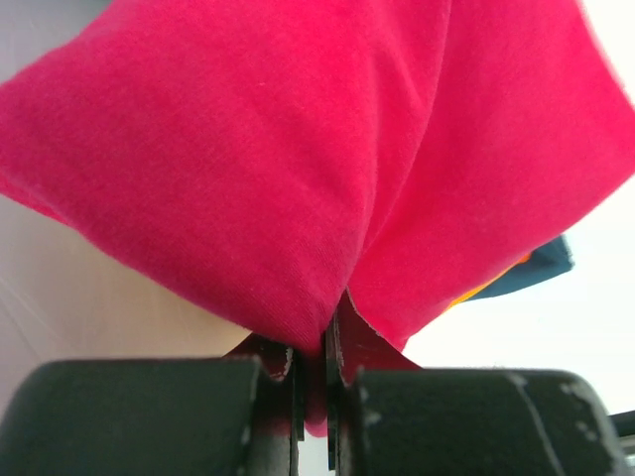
point (57, 92) vs point (175, 446) nearer camera = point (175, 446)
point (114, 144) depth (from camera) (metres) = 0.09
deeper of point (162, 342) and point (34, 122) = point (162, 342)
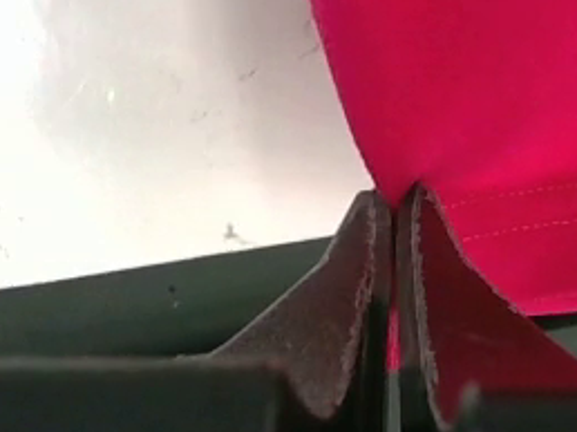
point (287, 81) vs point (508, 323) nearer camera = point (508, 323)
point (200, 160) depth (from camera) (metres) = 0.22
deeper of point (256, 354) and point (338, 144) = point (338, 144)
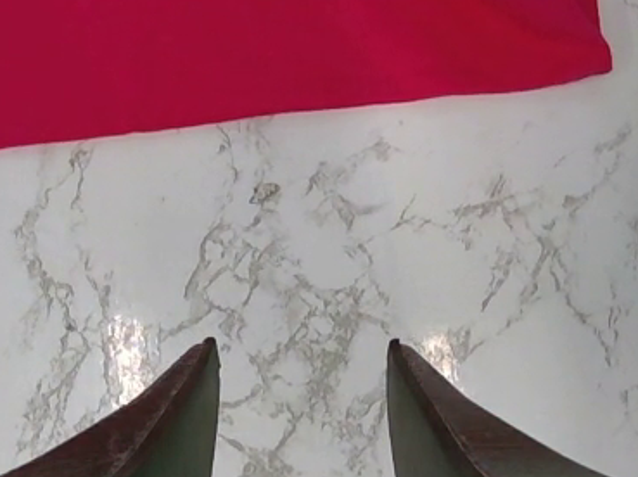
point (322, 21) vs point (158, 434) nearer camera = point (158, 434)
point (132, 225) depth (from camera) (metres) = 0.28
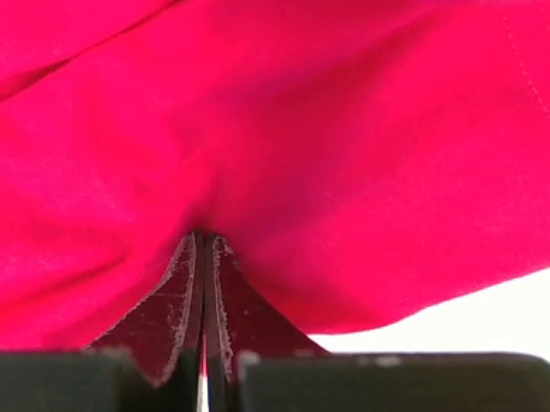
point (252, 351) vs point (53, 100) nearer camera = point (252, 351)
point (202, 81) depth (from camera) (metres) = 0.13
